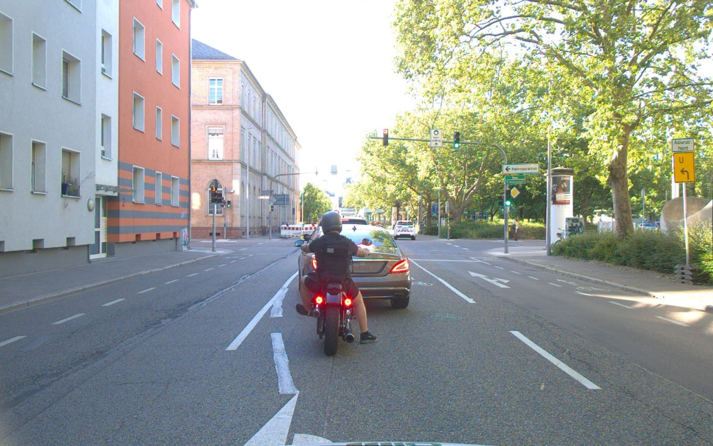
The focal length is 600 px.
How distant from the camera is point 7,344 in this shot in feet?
25.7

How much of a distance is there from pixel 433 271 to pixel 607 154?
8.25 m

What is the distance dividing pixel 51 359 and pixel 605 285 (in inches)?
520

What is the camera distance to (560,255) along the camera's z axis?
83.9 ft

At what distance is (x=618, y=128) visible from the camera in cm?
2011

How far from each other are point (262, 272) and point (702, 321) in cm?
1205

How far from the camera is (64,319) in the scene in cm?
964

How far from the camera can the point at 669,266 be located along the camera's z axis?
17121 millimetres

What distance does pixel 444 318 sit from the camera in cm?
957

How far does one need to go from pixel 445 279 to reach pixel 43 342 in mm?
10301

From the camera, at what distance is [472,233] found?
53.5m

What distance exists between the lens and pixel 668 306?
11604 millimetres

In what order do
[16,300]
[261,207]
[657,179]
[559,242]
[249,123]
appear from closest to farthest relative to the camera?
[16,300]
[657,179]
[559,242]
[249,123]
[261,207]

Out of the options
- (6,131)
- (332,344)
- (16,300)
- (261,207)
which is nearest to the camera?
(332,344)

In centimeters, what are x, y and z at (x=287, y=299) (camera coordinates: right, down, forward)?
(-149, 151, 1193)

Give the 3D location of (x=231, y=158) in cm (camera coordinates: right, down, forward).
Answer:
(-1055, -463, 4817)

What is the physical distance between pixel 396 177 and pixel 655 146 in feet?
163

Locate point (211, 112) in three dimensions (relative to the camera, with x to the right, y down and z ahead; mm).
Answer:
(-12125, -8218, 48157)

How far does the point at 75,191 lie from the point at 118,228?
12.4 ft

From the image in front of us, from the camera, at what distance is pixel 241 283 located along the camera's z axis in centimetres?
1521

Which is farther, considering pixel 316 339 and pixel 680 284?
pixel 680 284

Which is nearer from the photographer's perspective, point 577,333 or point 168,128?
point 577,333

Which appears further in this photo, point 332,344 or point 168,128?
point 168,128
